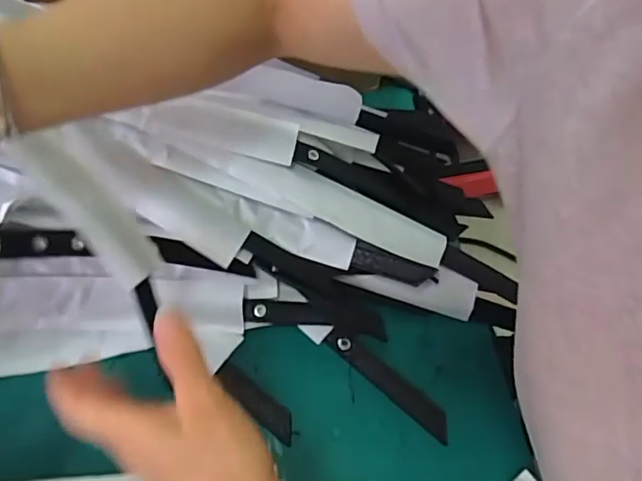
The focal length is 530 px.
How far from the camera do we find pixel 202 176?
42.4 centimetres

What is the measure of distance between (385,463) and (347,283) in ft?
0.454

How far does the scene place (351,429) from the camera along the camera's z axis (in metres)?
0.409

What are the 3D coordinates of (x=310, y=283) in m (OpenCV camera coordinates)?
(-0.010, 0.033, 0.437)

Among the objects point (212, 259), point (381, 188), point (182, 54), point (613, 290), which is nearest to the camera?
point (613, 290)

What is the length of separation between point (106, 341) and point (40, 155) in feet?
0.551

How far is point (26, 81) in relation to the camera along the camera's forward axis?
262 millimetres

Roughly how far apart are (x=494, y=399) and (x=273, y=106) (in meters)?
0.296

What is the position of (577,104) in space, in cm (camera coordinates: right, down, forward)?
(10.4, -5.6, 22.3)

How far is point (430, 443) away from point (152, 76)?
1.042 ft

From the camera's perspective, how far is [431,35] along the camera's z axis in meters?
0.264

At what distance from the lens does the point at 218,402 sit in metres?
0.286

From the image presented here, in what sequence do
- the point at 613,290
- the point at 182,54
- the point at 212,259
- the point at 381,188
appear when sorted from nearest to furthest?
the point at 613,290 → the point at 182,54 → the point at 212,259 → the point at 381,188

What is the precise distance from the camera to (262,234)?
43.8cm

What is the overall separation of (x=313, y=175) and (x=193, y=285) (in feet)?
0.445

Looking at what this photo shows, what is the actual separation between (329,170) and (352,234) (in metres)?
0.061

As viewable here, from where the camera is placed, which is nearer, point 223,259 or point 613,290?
point 613,290

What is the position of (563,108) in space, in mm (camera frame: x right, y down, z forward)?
(101, -56, 230)

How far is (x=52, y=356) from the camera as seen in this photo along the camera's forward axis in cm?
43.7

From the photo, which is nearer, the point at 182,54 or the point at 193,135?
the point at 182,54

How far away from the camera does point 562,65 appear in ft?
0.739

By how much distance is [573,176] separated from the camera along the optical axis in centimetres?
23.5
